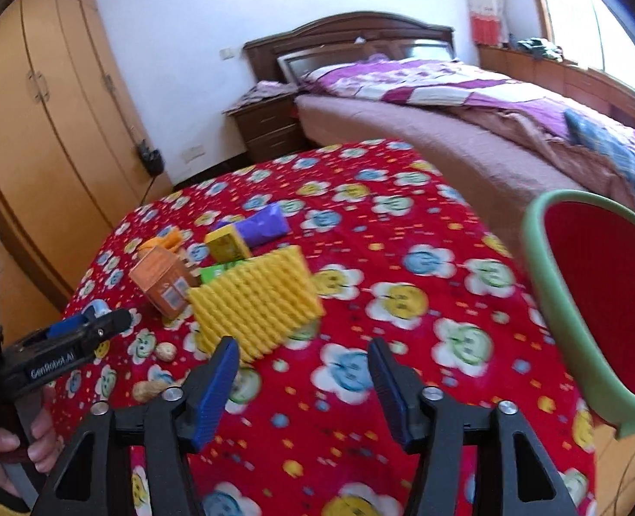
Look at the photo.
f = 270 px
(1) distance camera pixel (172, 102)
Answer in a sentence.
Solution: The depth of pixel (172, 102) is 1.504m.
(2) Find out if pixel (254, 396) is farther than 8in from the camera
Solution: no
